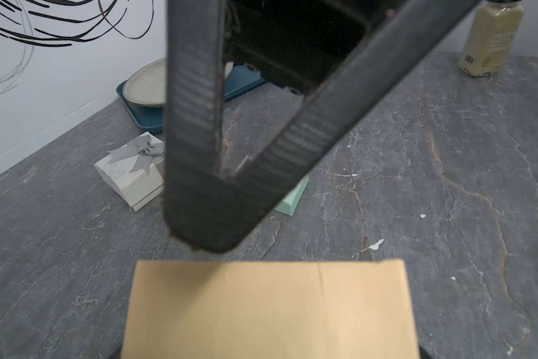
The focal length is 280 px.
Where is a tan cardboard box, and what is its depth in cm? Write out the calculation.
Position in the image: (263, 314)
Endpoints: (126, 320), (414, 319)
Apparent size = √((414 − 126)² + (320 − 319)²) = 288 px
True size ≈ 7.8 cm
Depth = focal length × true size ÷ apparent size = 280 × 7.8 ÷ 288 = 7.6 cm
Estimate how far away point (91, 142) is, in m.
0.438
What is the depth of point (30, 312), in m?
0.246
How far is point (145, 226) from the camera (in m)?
0.299
